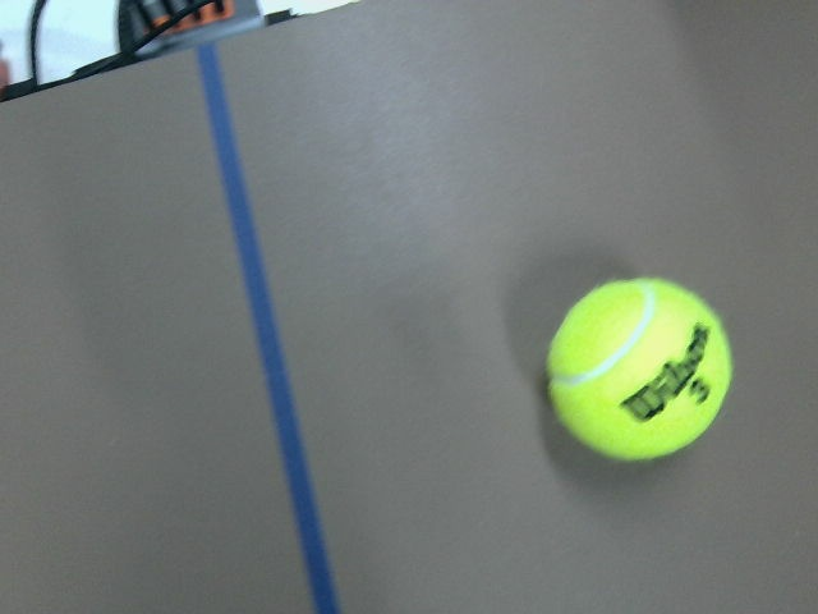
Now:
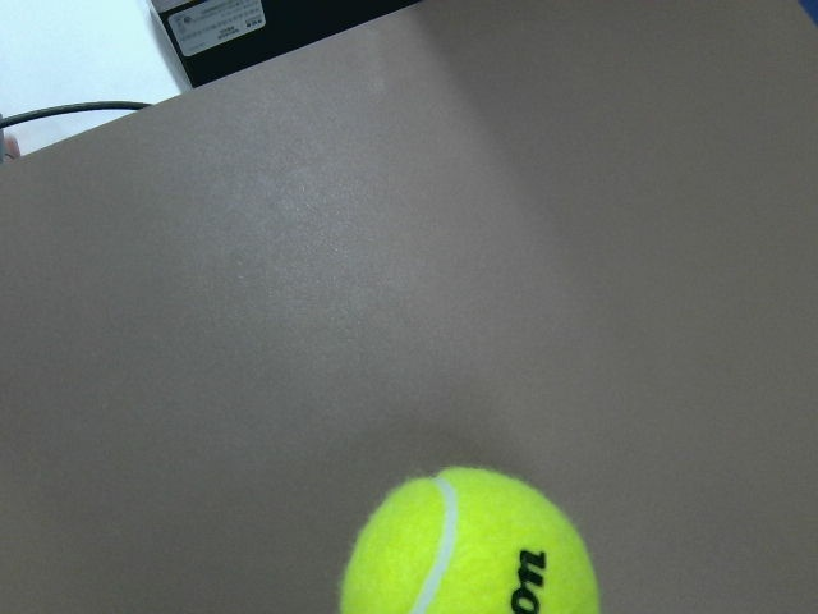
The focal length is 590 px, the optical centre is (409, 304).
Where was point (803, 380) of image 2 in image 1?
out of view
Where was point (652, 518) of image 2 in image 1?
[771, 334]
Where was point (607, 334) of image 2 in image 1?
[761, 202]
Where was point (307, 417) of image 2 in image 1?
[531, 226]
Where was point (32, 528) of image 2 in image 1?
[340, 270]
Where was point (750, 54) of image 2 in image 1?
out of view
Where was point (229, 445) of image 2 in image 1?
[475, 237]
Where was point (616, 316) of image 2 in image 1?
[770, 190]
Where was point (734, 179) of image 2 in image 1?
out of view
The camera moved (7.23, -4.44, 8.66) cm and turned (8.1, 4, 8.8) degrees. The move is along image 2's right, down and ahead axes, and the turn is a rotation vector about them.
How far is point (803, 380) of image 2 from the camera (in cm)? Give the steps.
In image 1: out of view, so can't triangulate
Depth by eye ≈ 22.1 cm
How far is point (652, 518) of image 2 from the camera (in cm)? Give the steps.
In image 1: (771, 334)
Lens distortion: small
Corrected for the turn = (771, 334) rotated by (-8.1, -4, -8.8) degrees = (727, 364)
Parallax in y = 364 − 518 = -154 px
Pixels from centre = 364 − 304 = 60 px
Depth = (focal length × move down − pixels from centre × move ahead) ÷ parallax = (590 × (-4.44) − 60 × 8.66) ÷ (-154) = (-2619.6 − 519.6) ÷ (-154) = -3139.2 ÷ (-154) = 20.4 cm
